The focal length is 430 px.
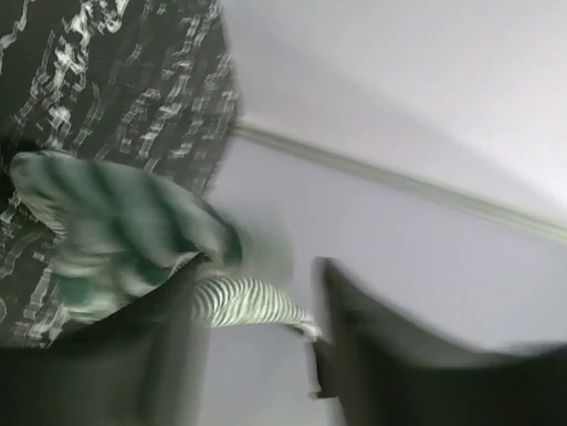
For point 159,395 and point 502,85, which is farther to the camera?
point 502,85

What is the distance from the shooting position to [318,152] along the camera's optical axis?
1.069 m

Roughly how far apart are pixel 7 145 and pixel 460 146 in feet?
2.489

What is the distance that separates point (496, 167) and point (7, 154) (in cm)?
83.4

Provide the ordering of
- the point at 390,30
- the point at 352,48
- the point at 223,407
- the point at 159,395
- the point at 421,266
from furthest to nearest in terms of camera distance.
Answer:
1. the point at 421,266
2. the point at 223,407
3. the point at 352,48
4. the point at 390,30
5. the point at 159,395

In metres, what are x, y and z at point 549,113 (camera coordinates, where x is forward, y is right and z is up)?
(0.657, 0.402, 0.151)

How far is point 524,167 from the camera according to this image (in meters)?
0.827

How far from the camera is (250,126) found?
1071mm

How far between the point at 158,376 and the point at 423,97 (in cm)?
73.2

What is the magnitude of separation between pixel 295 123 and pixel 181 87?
0.399 m

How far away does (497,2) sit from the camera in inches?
19.81

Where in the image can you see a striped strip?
(243,301)

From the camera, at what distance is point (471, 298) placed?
3.210 ft

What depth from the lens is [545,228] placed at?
101.2 cm

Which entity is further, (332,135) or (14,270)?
(332,135)

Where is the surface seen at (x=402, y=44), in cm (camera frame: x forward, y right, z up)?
(62.7, 17.4, 24.5)

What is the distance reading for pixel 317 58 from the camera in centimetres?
73.2

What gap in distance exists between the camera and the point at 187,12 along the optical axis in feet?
1.887
